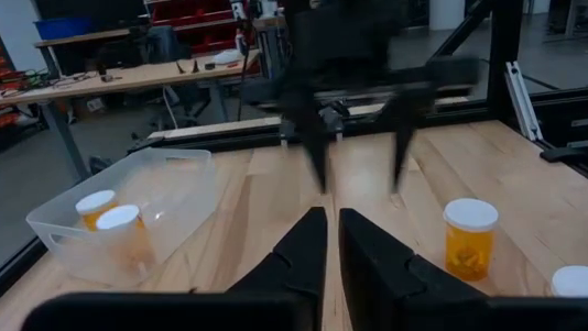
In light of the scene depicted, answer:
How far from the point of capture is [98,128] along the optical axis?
3.90 m

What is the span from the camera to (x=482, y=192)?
1.495 ft

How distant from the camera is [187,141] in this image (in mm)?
780

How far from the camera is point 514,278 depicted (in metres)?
0.32

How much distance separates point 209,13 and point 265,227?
4.22 metres

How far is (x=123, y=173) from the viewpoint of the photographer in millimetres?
527

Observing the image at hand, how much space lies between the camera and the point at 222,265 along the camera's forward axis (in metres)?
0.40

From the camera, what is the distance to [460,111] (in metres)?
0.69

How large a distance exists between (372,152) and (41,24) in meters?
5.13

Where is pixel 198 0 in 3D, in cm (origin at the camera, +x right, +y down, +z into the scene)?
(-111.2, -193.4, 419.1)

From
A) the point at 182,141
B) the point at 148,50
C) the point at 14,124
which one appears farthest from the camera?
the point at 14,124

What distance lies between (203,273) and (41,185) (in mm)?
3204

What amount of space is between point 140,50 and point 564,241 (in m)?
3.75

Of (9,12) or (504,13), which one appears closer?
(504,13)

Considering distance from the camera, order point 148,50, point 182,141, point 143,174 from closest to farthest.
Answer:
point 143,174 → point 182,141 → point 148,50

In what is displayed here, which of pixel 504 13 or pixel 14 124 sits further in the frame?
pixel 14 124

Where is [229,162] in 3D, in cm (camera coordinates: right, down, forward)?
(-12.0, -0.6, 67.2)

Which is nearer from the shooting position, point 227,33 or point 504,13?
point 504,13

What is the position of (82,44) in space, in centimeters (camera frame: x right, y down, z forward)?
(-257.2, -147.2, 438.0)

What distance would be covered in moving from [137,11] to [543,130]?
4915 millimetres

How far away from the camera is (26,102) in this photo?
89.49 inches

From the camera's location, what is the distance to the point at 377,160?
1.926ft

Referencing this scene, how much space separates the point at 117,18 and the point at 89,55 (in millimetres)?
593
